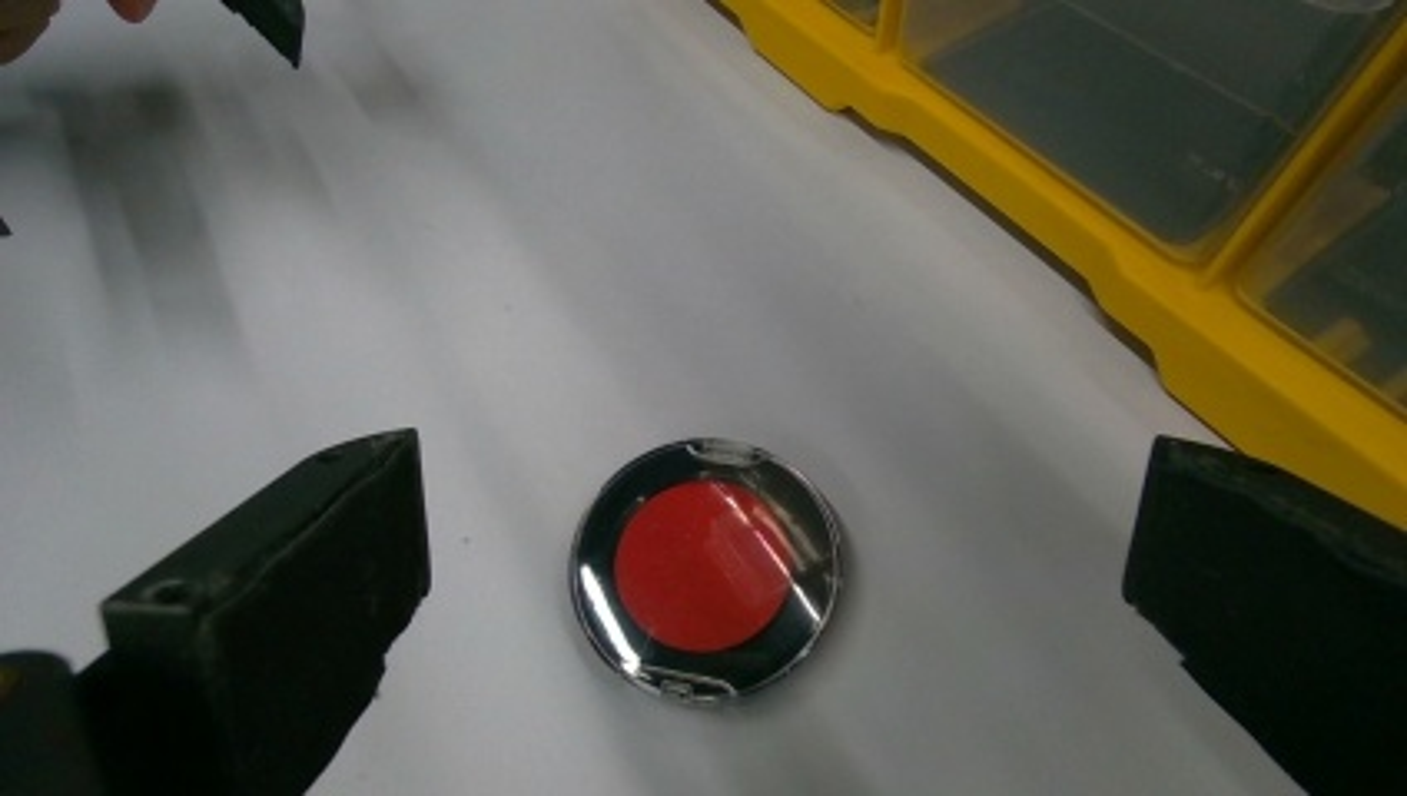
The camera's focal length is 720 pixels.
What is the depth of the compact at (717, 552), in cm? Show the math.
Real size ≈ 6.0 cm
Edge pixels: (632, 681), (777, 463)
Size in the image = √((777 - 632)² + (681 - 463)²) = 262 px
Depth = focal length × real size / size in the image = 720 × 6.0 / 262 = 16.5 cm
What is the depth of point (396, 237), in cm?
24.0
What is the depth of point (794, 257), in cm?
22.3
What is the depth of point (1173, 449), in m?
0.083
